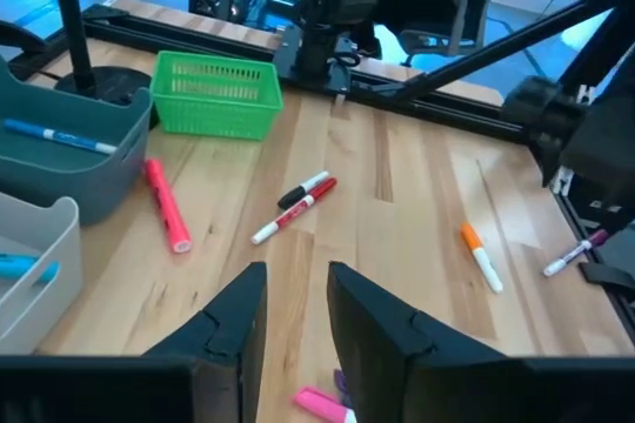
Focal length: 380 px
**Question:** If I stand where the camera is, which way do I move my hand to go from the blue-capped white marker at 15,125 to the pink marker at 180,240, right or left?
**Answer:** right

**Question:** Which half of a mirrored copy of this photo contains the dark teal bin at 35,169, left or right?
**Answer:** right

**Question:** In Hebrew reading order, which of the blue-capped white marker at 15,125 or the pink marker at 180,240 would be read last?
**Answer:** the blue-capped white marker

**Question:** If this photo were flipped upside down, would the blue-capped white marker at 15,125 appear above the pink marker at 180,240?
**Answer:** no

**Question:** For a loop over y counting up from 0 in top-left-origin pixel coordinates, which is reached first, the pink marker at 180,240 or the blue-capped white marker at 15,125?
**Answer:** the blue-capped white marker

